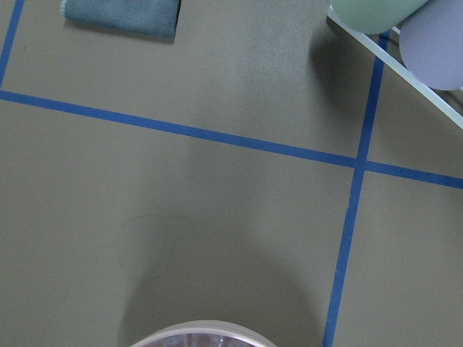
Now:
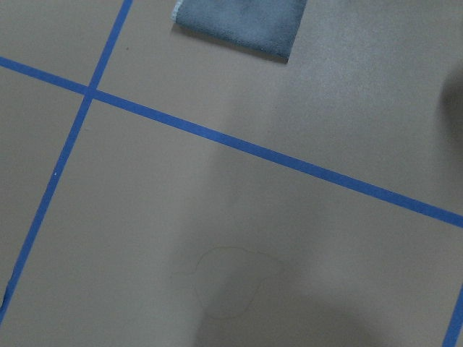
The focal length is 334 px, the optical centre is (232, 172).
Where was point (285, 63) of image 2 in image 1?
[172, 42]
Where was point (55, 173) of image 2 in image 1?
out of view
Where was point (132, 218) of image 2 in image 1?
[51, 205]
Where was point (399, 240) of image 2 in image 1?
[289, 184]
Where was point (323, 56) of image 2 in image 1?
[204, 32]
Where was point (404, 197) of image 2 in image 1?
[289, 147]
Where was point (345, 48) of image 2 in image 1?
[223, 22]
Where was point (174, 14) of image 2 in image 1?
[62, 9]
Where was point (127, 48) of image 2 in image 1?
[25, 47]
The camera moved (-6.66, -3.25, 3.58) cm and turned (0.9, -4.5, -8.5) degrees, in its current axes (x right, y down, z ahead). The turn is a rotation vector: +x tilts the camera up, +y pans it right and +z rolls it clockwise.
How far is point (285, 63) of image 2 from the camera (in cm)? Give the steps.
In image 1: (172, 42)
Lens distortion: small
With the camera's turn undone = (172, 42) rotated by (-0.9, 4.5, 8.5) degrees = (218, 44)
Disparity in x = 218 - 285 = -67 px
Pixels from centre = 218 - 232 = -14 px
Depth = (focal length * move right - pixels from centre * move ahead) / disparity = (334 * (-6.66) - (-14) * 3.58) / (-67) = (-2224.44 - (-50.12)) / (-67) = -2174.32 / (-67) = 32.5 cm
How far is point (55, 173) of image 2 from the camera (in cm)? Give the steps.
In image 1: out of view, so can't triangulate
Depth: about 34.8 cm
